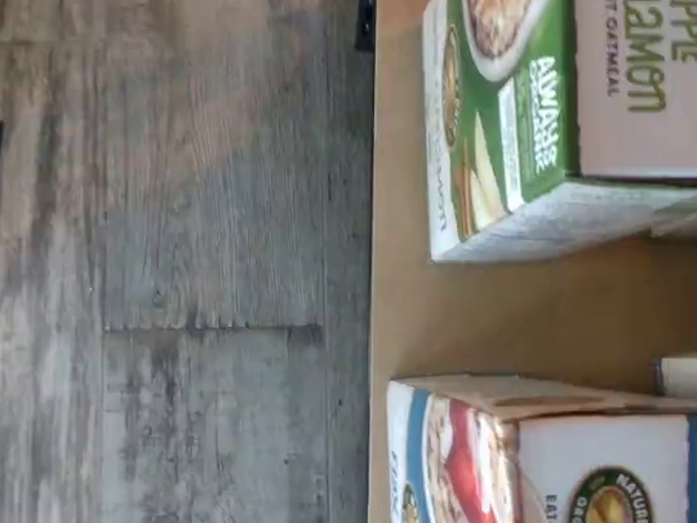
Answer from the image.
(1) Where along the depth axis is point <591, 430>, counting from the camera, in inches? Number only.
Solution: 7.4
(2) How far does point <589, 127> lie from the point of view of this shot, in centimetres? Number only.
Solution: 19.4
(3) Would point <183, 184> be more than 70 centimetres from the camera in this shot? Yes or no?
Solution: no
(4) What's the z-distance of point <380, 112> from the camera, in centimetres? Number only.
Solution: 40.2
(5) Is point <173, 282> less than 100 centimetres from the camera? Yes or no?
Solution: yes
